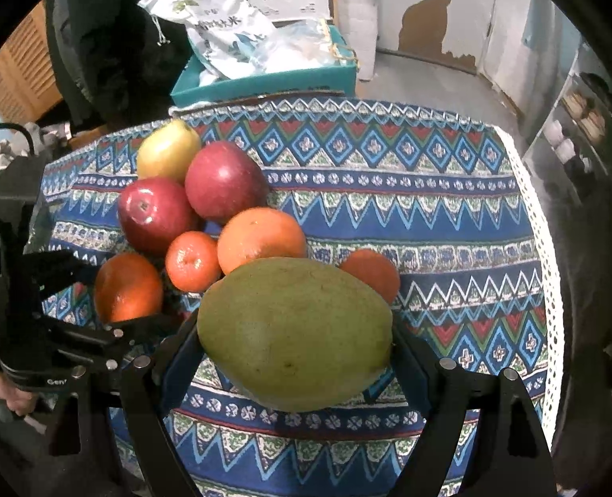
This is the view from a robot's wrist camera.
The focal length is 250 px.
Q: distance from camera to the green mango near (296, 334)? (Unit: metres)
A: 0.079 metres from the camera.
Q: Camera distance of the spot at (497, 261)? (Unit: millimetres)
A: Approximately 170 millimetres.
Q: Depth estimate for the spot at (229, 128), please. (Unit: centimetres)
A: 24.1 centimetres or so.
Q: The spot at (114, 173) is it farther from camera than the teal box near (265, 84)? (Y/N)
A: N
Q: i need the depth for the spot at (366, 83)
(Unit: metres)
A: It's roughly 0.916 metres from the lens.
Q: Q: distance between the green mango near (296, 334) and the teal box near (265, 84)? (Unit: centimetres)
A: ~42.9 centimetres
